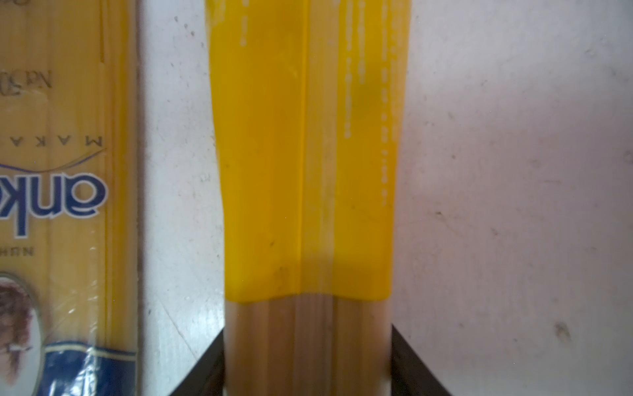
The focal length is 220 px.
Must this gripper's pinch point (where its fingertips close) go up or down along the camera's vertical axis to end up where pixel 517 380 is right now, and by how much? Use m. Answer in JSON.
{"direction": "down", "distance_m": 0.020}

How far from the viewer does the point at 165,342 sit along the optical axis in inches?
4.05

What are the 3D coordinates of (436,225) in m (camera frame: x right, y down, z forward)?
(0.057, 0.012, 0.095)

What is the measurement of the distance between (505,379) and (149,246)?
0.164m

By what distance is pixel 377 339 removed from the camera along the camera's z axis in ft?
0.230

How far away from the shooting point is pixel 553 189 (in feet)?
0.297

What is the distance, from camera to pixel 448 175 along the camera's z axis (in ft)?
0.311

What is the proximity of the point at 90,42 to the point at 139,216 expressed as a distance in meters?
0.072

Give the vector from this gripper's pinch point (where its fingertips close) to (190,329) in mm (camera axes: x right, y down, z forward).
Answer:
(-51, 6, 7)

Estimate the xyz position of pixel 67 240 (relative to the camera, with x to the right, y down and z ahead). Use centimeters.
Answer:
(-9.7, 1.7, 9.0)

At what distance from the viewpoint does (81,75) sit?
0.092 meters

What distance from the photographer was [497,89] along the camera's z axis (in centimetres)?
9.3

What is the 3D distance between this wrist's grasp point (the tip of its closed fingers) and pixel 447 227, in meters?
0.073

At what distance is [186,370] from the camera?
10.2 cm

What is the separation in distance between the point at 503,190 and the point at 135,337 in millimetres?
172

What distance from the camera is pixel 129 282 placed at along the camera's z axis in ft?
0.323

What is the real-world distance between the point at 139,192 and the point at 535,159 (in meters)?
0.175

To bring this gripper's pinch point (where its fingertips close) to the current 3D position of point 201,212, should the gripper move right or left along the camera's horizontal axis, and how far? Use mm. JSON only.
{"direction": "left", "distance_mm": 46}

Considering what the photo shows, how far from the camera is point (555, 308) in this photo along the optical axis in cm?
9.0

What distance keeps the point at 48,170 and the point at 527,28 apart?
20.6cm

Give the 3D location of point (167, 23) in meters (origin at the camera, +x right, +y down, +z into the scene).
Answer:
(-0.064, -0.077, 0.104)

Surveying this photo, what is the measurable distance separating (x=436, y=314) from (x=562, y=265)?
0.053 meters
